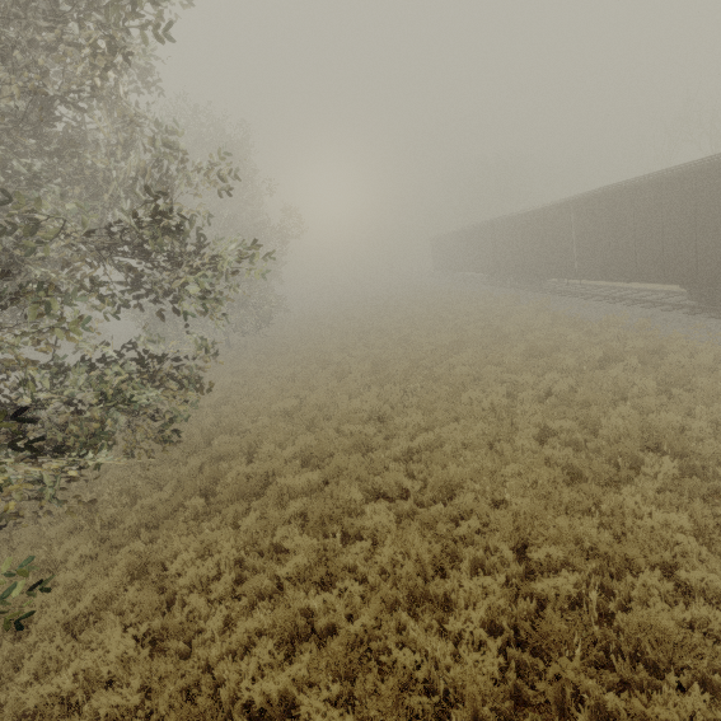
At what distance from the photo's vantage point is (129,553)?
7406mm

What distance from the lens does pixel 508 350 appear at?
1524 cm

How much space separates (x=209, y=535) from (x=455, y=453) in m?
5.46

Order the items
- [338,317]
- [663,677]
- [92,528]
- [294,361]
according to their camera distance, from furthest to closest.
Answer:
[338,317] > [294,361] > [92,528] > [663,677]

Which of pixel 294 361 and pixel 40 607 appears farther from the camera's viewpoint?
pixel 294 361

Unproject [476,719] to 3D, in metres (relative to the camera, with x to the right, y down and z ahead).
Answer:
(1.17, 3.65, 4.22)

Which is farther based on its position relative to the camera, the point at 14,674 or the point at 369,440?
the point at 369,440

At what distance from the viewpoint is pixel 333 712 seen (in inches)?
158

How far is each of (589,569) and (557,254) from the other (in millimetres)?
18982

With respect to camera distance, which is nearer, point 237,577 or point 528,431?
point 237,577

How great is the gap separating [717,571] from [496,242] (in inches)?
1029

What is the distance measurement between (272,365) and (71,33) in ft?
53.6

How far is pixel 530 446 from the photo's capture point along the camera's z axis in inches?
350

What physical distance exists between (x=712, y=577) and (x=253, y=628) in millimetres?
5691

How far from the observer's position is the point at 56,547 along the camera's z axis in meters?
7.97

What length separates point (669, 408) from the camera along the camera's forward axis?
901 cm

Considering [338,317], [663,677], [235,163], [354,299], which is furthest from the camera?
[354,299]

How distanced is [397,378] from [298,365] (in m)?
7.28

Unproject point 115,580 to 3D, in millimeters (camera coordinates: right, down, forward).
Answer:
(-4156, 3716, 6790)

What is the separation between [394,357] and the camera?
1801cm

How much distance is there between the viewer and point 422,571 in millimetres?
6142

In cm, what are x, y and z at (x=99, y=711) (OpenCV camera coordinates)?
(-300, 403, 463)
